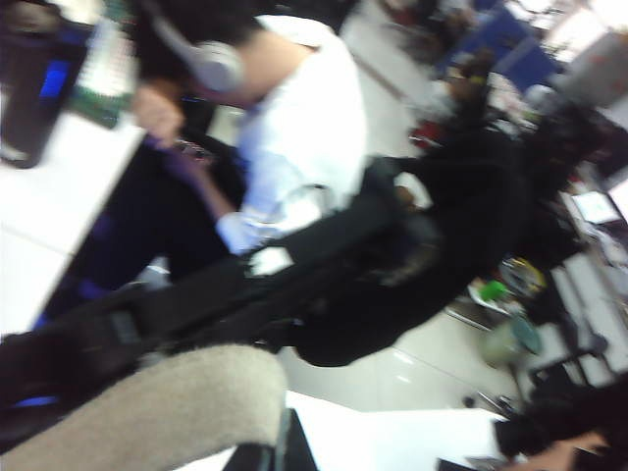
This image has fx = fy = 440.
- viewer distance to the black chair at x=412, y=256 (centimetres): 37.0
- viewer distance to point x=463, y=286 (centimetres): 111.2
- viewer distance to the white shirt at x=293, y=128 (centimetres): 81.9
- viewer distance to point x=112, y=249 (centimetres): 114.4
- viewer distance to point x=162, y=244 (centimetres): 114.5
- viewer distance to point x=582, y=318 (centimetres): 284.9
